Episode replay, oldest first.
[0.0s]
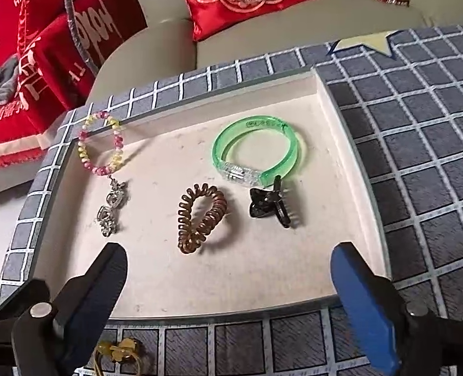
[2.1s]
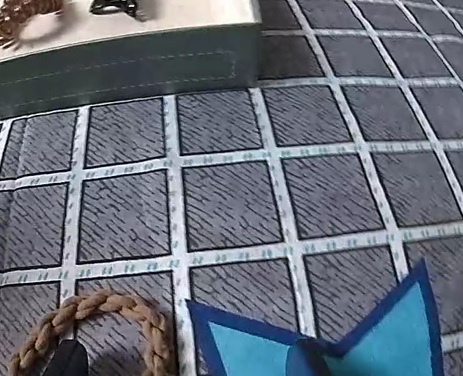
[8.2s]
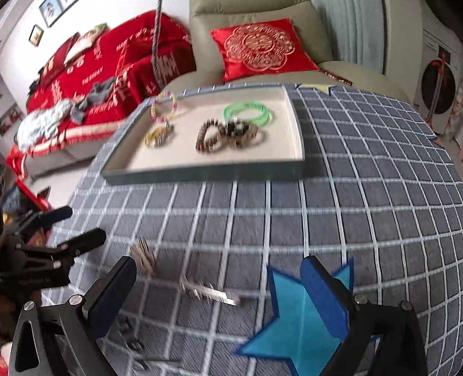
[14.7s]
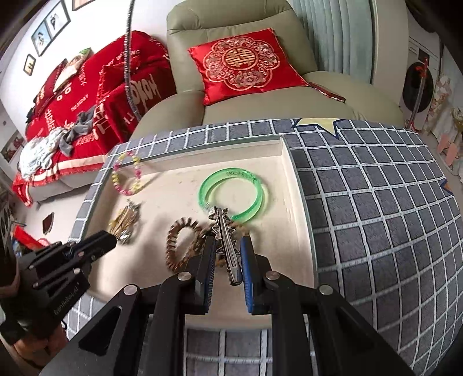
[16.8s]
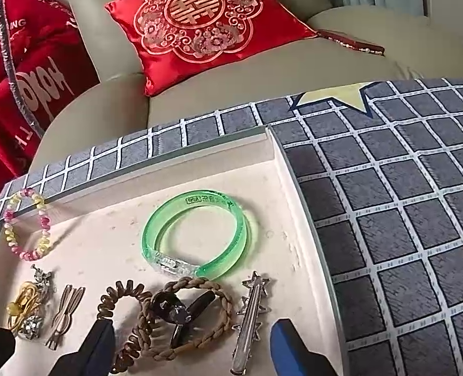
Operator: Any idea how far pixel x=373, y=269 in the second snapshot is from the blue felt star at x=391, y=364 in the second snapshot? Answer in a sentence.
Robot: Going straight from pixel x=373, y=269 in the second snapshot to the blue felt star at x=391, y=364 in the second snapshot covers 3.4 centimetres.
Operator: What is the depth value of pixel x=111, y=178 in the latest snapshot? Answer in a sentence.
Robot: The camera is separated from pixel x=111, y=178 in the latest snapshot by 25.6 centimetres.
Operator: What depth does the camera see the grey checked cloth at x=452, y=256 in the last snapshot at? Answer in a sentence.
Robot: Along the camera's viewing axis, the grey checked cloth at x=452, y=256 in the last snapshot is 16.7 centimetres out.
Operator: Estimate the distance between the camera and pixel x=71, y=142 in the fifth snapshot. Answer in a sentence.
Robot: The distance from the camera to pixel x=71, y=142 in the fifth snapshot comes out to 51.9 centimetres.
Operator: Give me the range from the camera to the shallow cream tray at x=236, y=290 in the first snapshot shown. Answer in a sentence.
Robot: The image puts the shallow cream tray at x=236, y=290 in the first snapshot shown at a depth of 20.9 centimetres.
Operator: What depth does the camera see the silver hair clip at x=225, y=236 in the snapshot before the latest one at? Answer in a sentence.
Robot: From the lens, the silver hair clip at x=225, y=236 in the snapshot before the latest one is about 13.0 centimetres away.
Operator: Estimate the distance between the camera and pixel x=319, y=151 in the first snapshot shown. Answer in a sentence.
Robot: Pixel x=319, y=151 in the first snapshot shown is at a depth of 25.5 centimetres.
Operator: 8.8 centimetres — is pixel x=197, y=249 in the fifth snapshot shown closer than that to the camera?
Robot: No.
